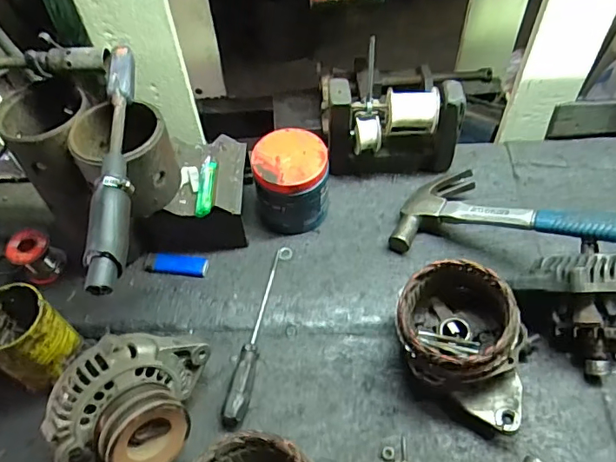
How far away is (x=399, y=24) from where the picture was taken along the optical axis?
2.50 m

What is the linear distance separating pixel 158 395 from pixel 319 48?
220.7 centimetres

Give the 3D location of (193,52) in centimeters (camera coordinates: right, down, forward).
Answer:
(-25.1, -38.9, 110.0)

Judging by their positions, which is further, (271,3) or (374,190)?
(271,3)

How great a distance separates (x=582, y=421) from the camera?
52.3 cm

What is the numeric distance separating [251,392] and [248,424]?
1.28 inches

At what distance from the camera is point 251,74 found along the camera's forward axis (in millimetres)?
2414

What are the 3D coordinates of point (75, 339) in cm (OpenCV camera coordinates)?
(-26.4, 12.4, 56.6)

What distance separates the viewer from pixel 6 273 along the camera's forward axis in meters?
0.66

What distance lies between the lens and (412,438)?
1.715 ft

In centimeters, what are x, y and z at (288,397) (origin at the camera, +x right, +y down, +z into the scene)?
(-2.2, 18.1, 55.3)

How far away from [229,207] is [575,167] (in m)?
0.49

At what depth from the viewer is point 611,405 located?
0.54 metres

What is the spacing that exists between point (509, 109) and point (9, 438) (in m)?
0.90

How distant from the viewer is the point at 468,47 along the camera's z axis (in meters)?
1.14

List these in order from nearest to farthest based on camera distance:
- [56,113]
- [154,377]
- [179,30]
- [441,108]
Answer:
1. [154,377]
2. [56,113]
3. [441,108]
4. [179,30]

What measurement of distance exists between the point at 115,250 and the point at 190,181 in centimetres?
26.0

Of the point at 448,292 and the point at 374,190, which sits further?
the point at 374,190

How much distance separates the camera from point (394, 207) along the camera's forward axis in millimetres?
696

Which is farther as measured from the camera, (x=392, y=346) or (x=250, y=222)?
(x=250, y=222)

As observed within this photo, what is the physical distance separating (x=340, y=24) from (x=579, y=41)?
170.2 centimetres

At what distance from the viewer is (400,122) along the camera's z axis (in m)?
0.63

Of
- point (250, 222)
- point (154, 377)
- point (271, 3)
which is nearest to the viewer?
point (154, 377)
